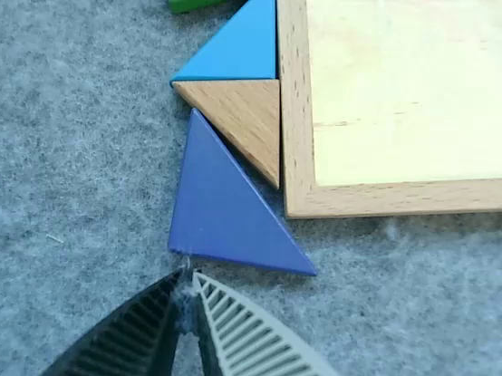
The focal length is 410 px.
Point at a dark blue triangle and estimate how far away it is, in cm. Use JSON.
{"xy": [223, 221], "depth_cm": 12.3}
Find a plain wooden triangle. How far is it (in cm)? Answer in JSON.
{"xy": [243, 108], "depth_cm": 12.6}
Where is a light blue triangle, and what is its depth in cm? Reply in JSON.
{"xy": [241, 52], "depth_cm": 12.8}
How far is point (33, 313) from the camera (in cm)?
13.4
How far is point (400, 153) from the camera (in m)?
0.128
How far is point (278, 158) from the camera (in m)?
0.124
